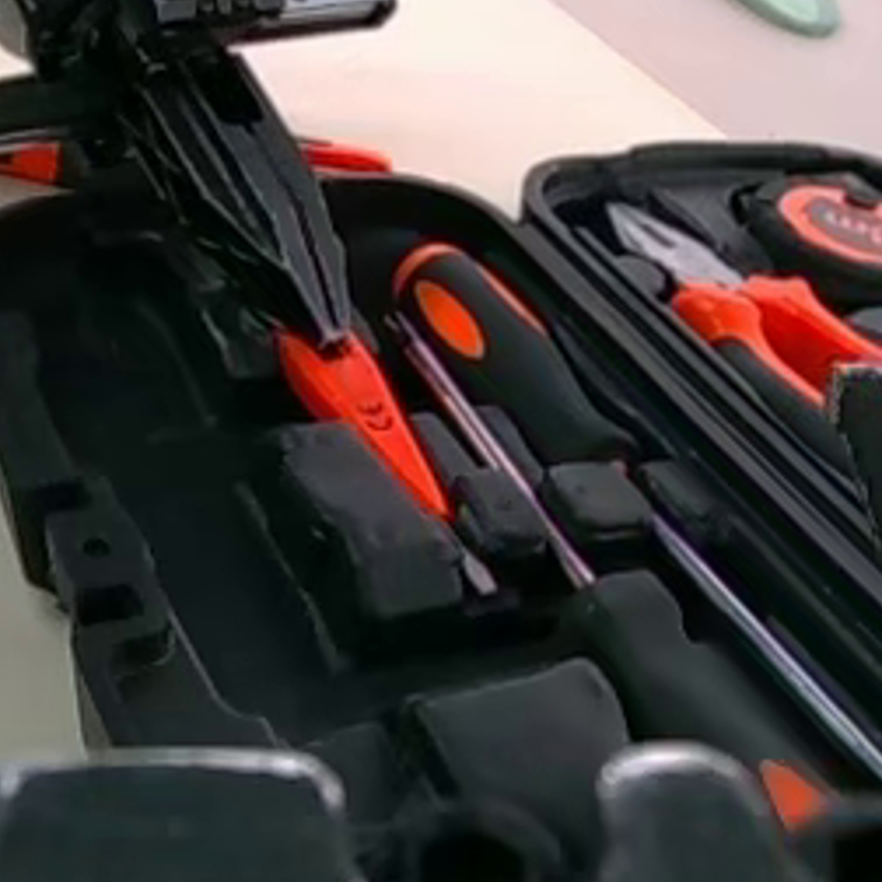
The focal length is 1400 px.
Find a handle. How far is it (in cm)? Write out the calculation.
Position in the image: (495, 348)
Opposite edges: (474, 400), (543, 331)
Span in the image = √((543 - 474)² + (400 - 331)²) = 98 px
Actual span ≈ 2.3 cm
Distance from the camera = focal length · actual span / span in the image = 1400 · 2.3 / 98 = 32.9 cm
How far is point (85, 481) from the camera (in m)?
0.25
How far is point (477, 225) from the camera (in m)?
0.35
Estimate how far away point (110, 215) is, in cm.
32.1
